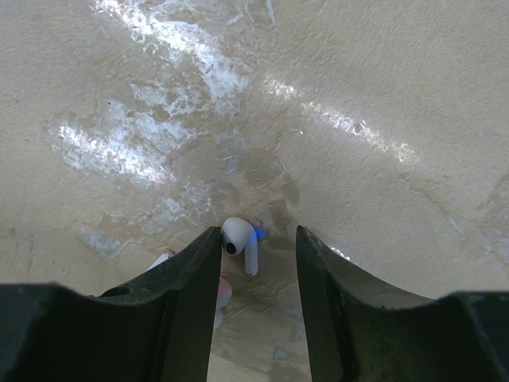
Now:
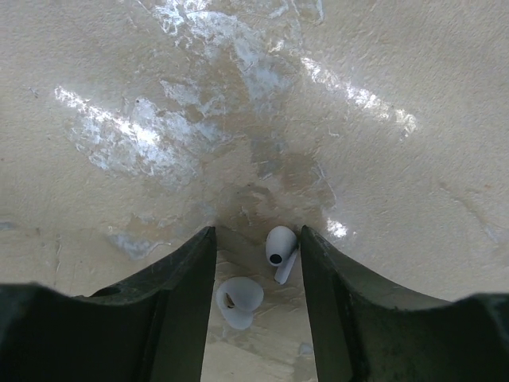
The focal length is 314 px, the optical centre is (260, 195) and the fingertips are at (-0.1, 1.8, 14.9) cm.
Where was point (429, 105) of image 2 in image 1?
[380, 99]
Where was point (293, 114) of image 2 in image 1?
[252, 111]
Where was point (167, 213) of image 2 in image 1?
[137, 211]
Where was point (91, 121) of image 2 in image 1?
[66, 123]
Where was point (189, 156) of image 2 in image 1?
[157, 153]
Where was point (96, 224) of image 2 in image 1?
[69, 224]
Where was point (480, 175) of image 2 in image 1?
[437, 166]
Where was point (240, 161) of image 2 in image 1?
[205, 157]
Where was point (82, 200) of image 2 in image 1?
[56, 200]
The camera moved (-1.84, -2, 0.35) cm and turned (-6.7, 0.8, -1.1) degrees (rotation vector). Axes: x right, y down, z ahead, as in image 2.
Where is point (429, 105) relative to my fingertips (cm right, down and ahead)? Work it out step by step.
Same point in image 1: (380, 99)
Lens distortion: small
Corrected for the turn = (380, 99) rotated by (6.7, -0.8, 1.1) degrees = (382, 60)
Disparity in x = 382 - 429 = -47 px
Pixels from centre = 382 - 260 = 122 px
Depth = (focal length * move right - pixels from centre * move ahead) / disparity = (314 * (-1.84) - 122 * 0.35) / (-47) = (-577.76 - 42.7) / (-47) = -620.46 / (-47) = 13.2 cm
Right of the camera = (x - centre x) * depth / focal length = (429 - 260) * 13.2 / 314 = 7.1 cm
Down from the camera = (y - centre y) * depth / focal length = (105 - 195) * 13.2 / 314 = -3.8 cm
Offset = (right, down, depth) - fingertips = (7.1, -3.8, 13.2) - (-0.1, 1.8, 14.9) = (7.2, -5.6, -1.7) cm
Between the fingers? no
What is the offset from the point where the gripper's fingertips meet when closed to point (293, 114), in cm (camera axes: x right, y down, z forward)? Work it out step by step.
Same point in image 1: (252, 111)
Lens distortion: small
Corrected for the turn = (252, 111) rotated by (6.7, -0.8, 1.1) degrees = (249, 70)
Disparity in x = 249 - 293 = -44 px
Pixels from centre = 249 - 260 = -11 px
Depth = (focal length * move right - pixels from centre * move ahead) / disparity = (314 * (-1.84) - (-11) * 0.35) / (-44) = (-577.76 - (-3.85)) / (-44) = -573.91 / (-44) = 13.0 cm
Right of the camera = (x - centre x) * depth / focal length = (293 - 260) * 13.0 / 314 = 1.4 cm
Down from the camera = (y - centre y) * depth / focal length = (114 - 195) * 13.0 / 314 = -3.4 cm
Offset = (right, down, depth) - fingertips = (1.4, -3.4, 13.0) - (-0.1, 1.8, 14.9) = (1.5, -5.2, -1.9) cm
Between the fingers? no
